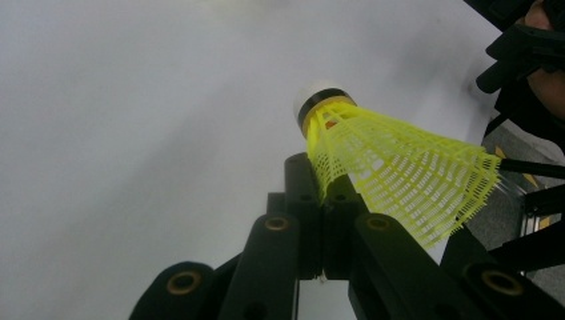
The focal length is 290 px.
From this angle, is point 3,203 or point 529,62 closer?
point 3,203

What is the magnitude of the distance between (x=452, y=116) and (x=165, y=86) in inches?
10.91

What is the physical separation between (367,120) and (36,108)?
20.0 centimetres

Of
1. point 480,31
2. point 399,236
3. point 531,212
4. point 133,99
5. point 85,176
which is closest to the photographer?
point 399,236

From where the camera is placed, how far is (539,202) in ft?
4.046

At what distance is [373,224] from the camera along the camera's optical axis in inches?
2.88

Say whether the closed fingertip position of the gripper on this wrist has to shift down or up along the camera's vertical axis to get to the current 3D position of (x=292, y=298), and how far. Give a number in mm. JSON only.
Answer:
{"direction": "down", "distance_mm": 17}

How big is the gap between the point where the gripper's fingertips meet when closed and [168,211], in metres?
0.107

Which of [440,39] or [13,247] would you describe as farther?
[440,39]

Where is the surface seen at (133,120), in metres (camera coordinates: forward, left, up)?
(0.194, 0.101, 0.027)

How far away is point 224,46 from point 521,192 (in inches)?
62.70

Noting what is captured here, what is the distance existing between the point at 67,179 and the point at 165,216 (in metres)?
0.060

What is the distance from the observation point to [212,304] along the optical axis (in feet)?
0.184

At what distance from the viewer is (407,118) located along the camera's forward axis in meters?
0.277

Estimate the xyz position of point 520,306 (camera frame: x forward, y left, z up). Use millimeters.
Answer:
(51, -42, -26)

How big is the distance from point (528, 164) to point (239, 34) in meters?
1.524

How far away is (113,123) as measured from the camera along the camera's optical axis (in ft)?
0.622

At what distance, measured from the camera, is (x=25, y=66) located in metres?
0.186

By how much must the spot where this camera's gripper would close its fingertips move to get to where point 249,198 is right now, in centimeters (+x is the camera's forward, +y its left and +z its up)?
(8.5, 3.2, -1.9)

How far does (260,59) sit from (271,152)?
88 mm

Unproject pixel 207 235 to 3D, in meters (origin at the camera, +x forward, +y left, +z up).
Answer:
(0.180, 0.047, -0.047)

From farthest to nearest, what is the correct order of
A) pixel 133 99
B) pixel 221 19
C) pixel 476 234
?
pixel 476 234 → pixel 221 19 → pixel 133 99

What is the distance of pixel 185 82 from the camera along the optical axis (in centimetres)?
21.8

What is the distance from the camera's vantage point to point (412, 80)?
30.2 cm

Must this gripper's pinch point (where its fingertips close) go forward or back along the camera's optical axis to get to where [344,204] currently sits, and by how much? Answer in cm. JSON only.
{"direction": "back", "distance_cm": 3.5}

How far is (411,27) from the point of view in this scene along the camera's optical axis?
339mm

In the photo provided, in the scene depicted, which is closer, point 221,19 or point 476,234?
point 221,19
